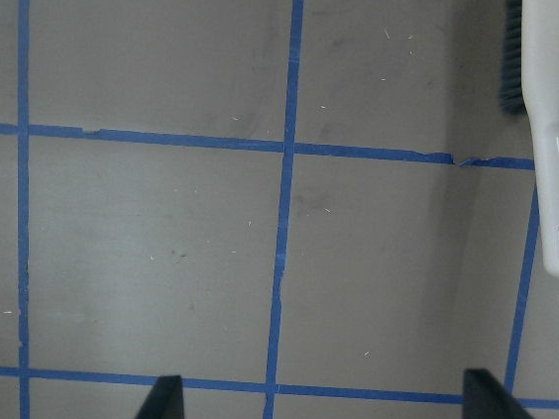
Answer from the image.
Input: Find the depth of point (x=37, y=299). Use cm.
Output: about 44.7 centimeters
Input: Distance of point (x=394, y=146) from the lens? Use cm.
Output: about 42.4 centimeters
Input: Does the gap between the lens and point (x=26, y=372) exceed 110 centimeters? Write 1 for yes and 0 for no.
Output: 0
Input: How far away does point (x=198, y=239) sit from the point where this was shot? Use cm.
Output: about 43.7 centimeters
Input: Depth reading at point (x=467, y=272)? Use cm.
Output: about 43.9 centimeters
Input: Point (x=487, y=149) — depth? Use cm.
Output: about 42.3 centimeters
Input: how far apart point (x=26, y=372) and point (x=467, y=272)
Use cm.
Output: about 44.6 centimeters
